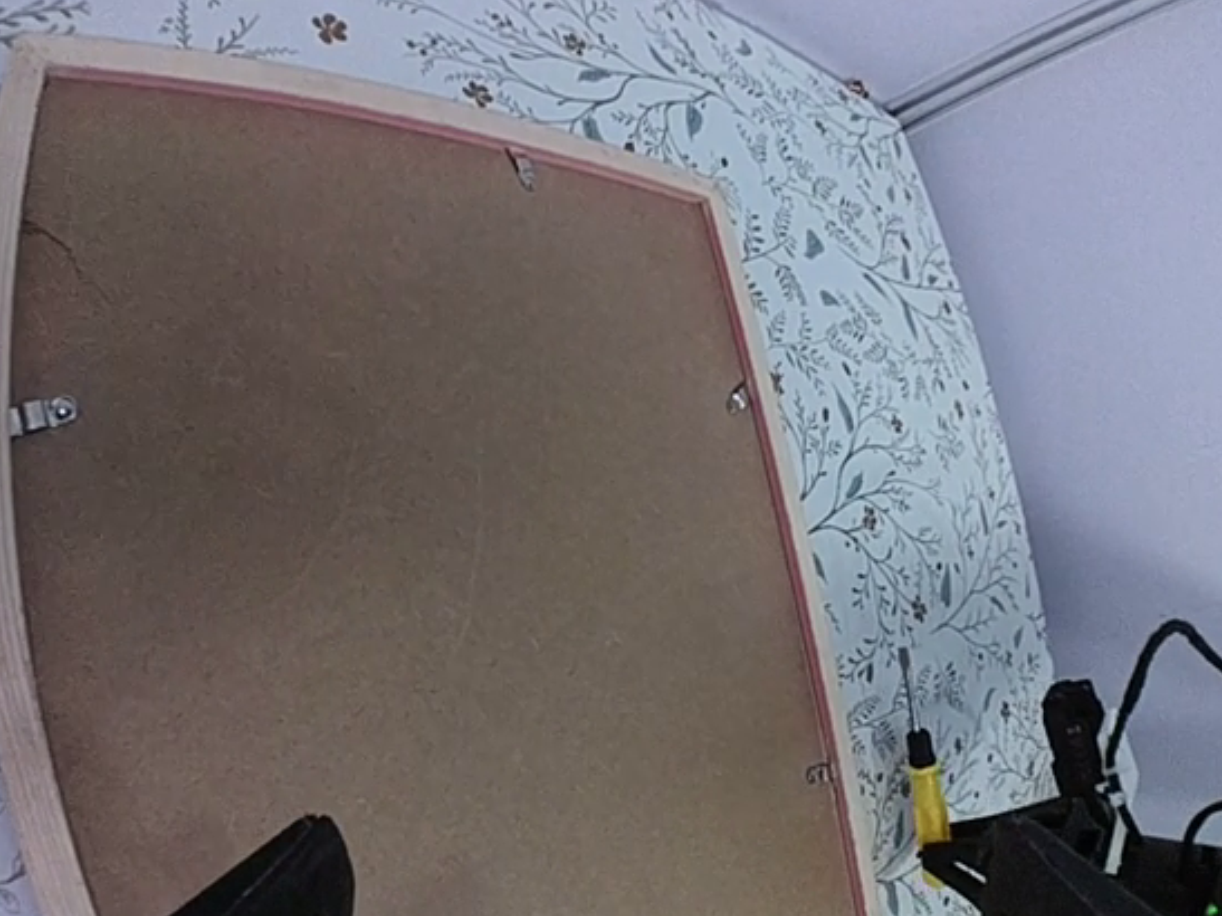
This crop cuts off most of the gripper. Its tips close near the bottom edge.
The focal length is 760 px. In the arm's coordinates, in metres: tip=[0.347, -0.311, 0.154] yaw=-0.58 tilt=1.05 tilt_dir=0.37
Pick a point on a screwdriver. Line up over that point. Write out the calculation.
Screwdriver: pixel (928, 800)
Spot straight below the gripper: (316, 793)
Gap right in the image ≈ 0.313 m
Gap up in the image ≈ -0.017 m
Image right, in the arm's axes = (cos(yaw), sin(yaw)) = (cos(-0.58), sin(-0.58)) = (0.836, -0.548)
Image up, in the arm's axes = (-sin(yaw), cos(yaw)) = (0.548, 0.836)
Move = gap right · image right + gap up · image up = 0.313 · (0.836, -0.548) + (-0.017) · (0.548, 0.836) = (0.252, -0.186) m
New position = tip + move = (0.347, -0.311) + (0.252, -0.186) = (0.599, -0.497) m
Distance to move = √(0.252² + (-0.186)²) = 0.313 m
Lined up before moving (within 0.02 m)? 0.313 ≥ 0.02, so no
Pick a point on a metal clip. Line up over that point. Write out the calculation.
Metal clip: pixel (45, 414)
Spot straight below the gripper: (316, 793)
Gap right in the image ≈ -0.091 m
Gap up in the image ≈ 0.088 m
Image right, in the arm's axes = (cos(yaw), sin(yaw)) = (cos(-0.58), sin(-0.58)) = (0.836, -0.548)
Image up, in the arm's axes = (-sin(yaw), cos(yaw)) = (0.548, 0.836)
Move = gap right · image right + gap up · image up = -0.091 · (0.836, -0.548) + 0.088 · (0.548, 0.836) = (-0.028, 0.123) m
New position = tip + move = (0.347, -0.311) + (-0.028, 0.123) = (0.319, -0.188) m
Distance to move = √((-0.028)² + 0.123²) = 0.126 m
Lined up before moving (within 0.02 m)? 0.126 ≥ 0.02, so no
